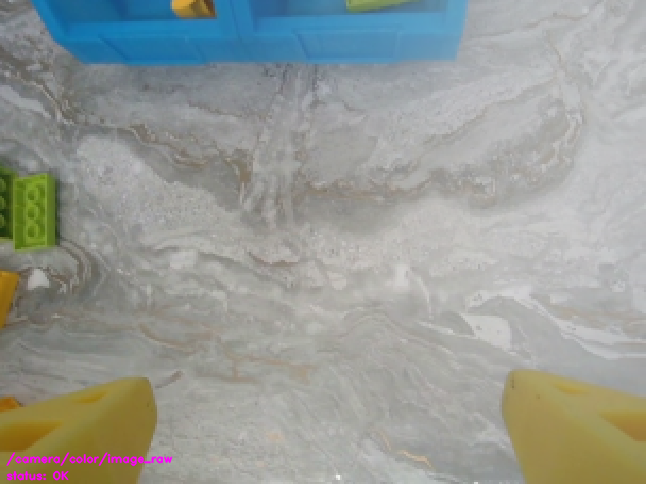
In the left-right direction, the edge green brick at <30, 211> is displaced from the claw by 25.1 cm to the left.
